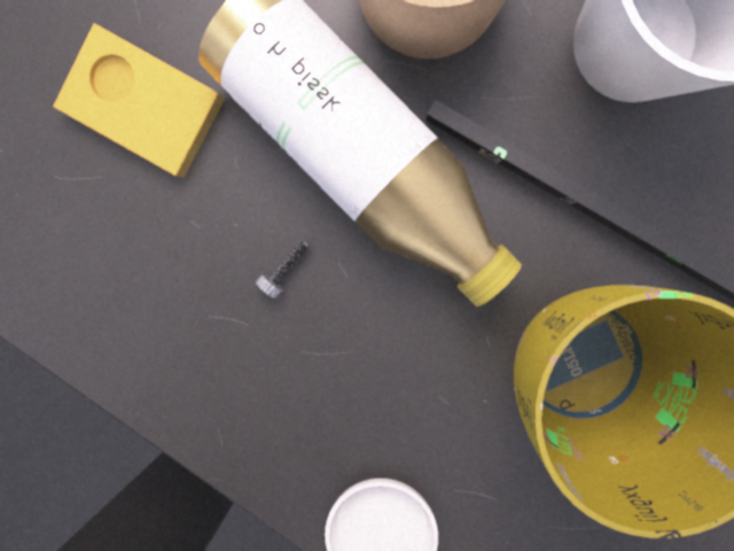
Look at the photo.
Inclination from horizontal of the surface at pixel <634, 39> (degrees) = 82
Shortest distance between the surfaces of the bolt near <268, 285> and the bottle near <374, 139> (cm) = 3.1
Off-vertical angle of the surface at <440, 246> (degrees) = 58
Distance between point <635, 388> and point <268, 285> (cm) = 19.9
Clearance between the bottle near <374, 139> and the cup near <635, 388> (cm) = 2.0
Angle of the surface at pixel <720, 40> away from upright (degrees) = 8
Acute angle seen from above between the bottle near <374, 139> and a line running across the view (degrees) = 45
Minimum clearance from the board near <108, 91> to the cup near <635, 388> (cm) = 19.5
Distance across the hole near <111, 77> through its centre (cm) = 2.4
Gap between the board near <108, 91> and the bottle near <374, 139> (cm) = 0.9
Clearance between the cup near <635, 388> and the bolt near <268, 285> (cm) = 11.9
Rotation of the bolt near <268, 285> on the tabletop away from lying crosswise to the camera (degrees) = 49
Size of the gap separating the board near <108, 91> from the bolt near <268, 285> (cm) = 6.9
